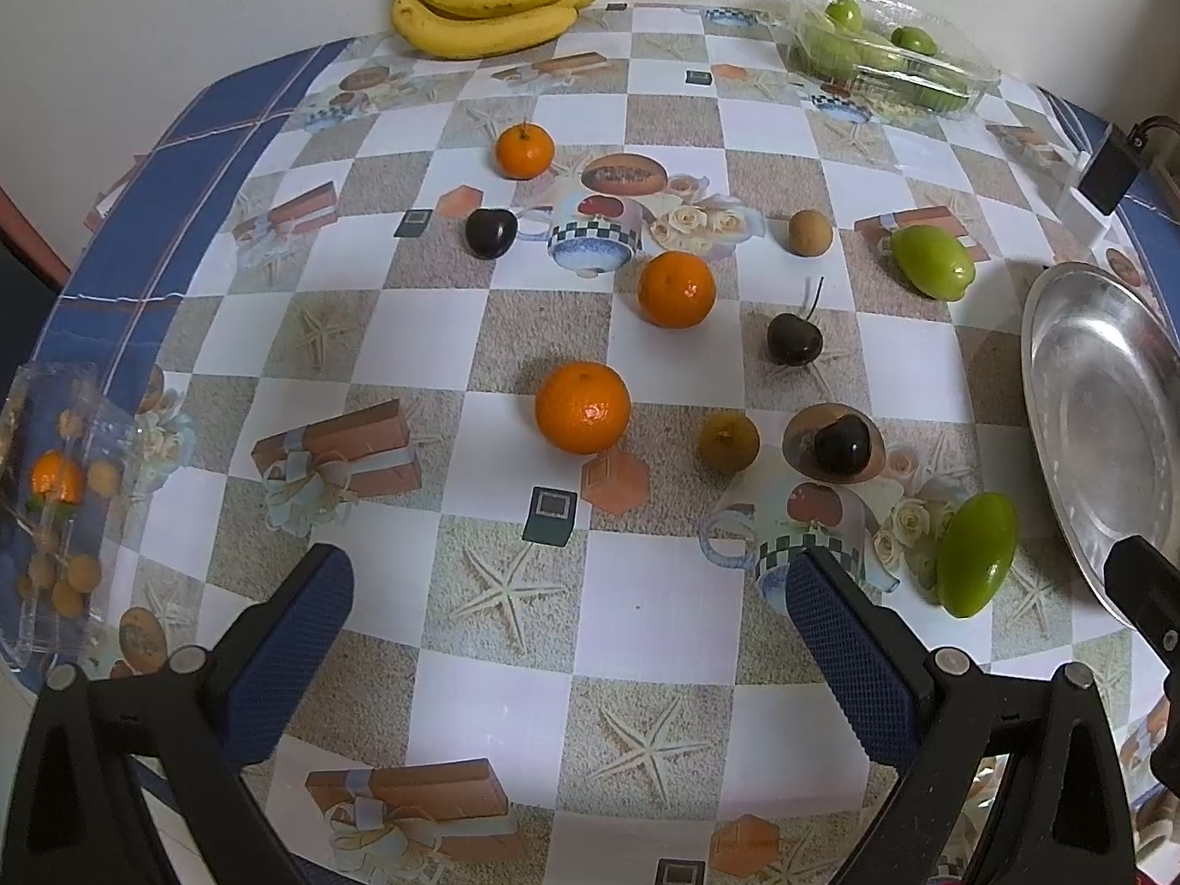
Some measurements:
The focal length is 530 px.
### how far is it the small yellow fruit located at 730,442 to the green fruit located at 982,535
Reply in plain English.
They're about 124 millimetres apart.

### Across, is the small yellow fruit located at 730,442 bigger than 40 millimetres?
no

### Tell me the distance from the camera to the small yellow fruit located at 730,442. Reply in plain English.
Its depth is about 209 millimetres.

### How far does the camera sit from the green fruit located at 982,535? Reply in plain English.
I'd say 166 millimetres.

